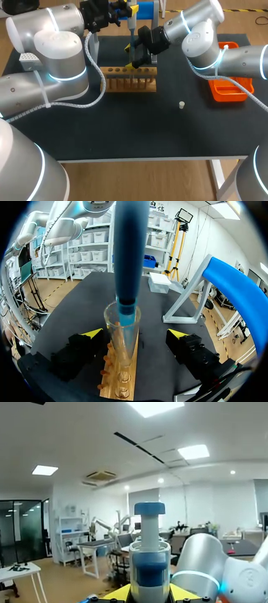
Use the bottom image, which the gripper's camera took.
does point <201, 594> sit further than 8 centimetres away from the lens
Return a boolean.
True
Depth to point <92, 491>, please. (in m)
5.543 metres
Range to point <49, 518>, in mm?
4451 millimetres
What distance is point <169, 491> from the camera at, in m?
5.516 metres
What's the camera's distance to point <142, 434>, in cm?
233.7 centimetres
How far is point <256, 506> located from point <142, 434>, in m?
4.353 metres
